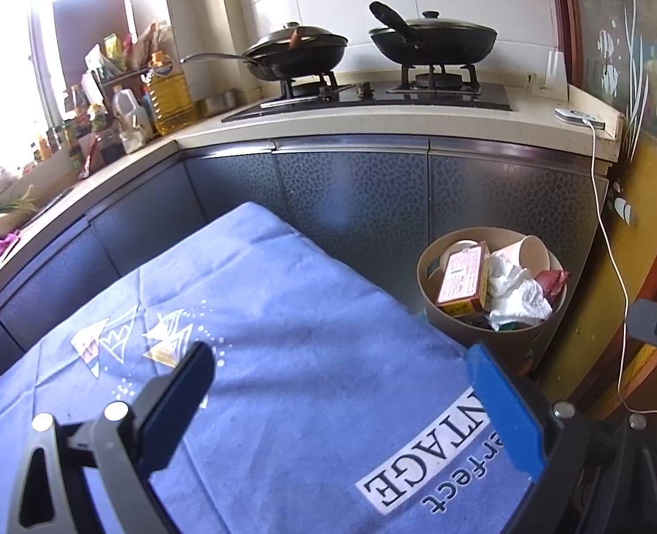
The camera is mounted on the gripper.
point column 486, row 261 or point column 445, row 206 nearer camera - Point column 486, row 261
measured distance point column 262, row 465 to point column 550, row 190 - 61.0 cm
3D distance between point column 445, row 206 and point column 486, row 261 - 25.3 cm
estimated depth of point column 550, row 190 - 45.2 cm
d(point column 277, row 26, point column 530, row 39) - 94.7 cm
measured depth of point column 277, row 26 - 95.5 cm
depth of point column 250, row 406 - 25.4 cm
